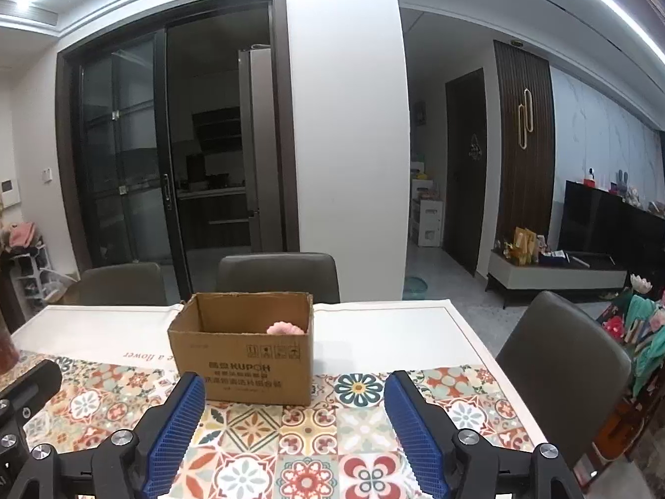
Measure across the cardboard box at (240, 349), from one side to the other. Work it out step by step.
Real span ≈ 20.1 cm
Opposite edges: (240, 293), (240, 402)
Span in pixels = 402 - 293 = 109 px
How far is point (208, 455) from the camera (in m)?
0.406
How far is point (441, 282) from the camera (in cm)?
259.8
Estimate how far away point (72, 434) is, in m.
0.409
